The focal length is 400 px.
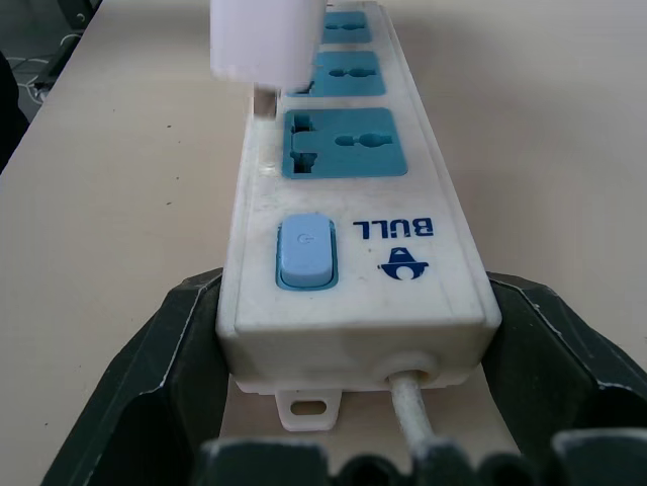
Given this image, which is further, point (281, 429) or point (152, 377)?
point (281, 429)

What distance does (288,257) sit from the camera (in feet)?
0.256

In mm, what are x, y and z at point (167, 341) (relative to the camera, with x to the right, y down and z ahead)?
(-24, 16, 64)

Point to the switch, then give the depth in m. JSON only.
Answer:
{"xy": [304, 249], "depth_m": 0.079}

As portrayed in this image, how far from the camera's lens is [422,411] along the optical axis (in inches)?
3.05

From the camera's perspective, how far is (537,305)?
0.069m

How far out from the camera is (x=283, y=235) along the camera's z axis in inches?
3.21

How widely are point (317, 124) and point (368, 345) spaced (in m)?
0.063

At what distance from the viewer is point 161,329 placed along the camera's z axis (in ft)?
0.218

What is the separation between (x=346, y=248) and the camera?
0.083m

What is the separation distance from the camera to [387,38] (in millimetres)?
148

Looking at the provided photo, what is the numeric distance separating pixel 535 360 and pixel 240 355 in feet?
0.173

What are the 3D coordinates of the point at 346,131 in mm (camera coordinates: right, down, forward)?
(8, -30, 107)

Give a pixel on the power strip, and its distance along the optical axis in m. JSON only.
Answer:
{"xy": [348, 218], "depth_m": 0.088}

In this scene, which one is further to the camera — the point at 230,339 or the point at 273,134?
the point at 273,134

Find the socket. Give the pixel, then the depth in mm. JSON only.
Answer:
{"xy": [346, 143], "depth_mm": 109}

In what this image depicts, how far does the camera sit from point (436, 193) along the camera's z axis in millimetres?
93

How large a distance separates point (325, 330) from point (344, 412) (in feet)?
0.129
